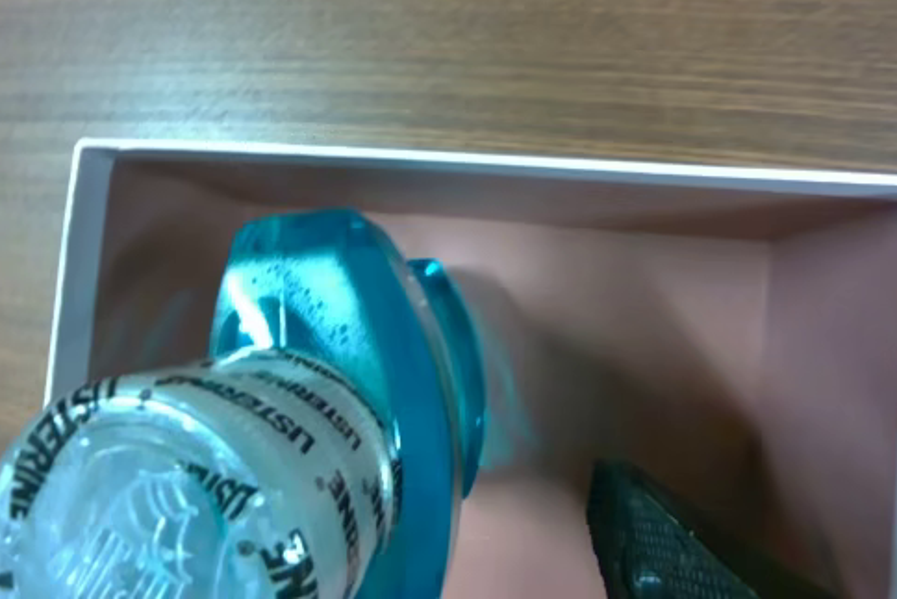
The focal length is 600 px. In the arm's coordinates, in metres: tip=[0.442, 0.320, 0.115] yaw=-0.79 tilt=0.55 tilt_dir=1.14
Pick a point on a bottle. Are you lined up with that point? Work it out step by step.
Bottle: pixel (254, 471)
Spot straight below the gripper: (399, 484)
Error right in the image ≈ -0.006 m
Error up in the image ≈ 0.011 m
Image right, in the arm's axes = (cos(yaw), sin(yaw)) = (cos(-0.79), sin(-0.79)) = (0.704, -0.710)
Image up, in the arm's axes = (-sin(yaw), cos(yaw)) = (0.710, 0.704)
Move = error right · image right + error up · image up = -0.006 · (0.704, -0.710) + 0.011 · (0.710, 0.704) = (0.004, 0.012) m
Goal = tip + move = (0.442, 0.320) + (0.004, 0.012) = (0.446, 0.332) m
Distance to move = √(0.004² + 0.012²) = 0.013 m
Lined up (within 0.02 m)? 0.013 < 0.02, so yes
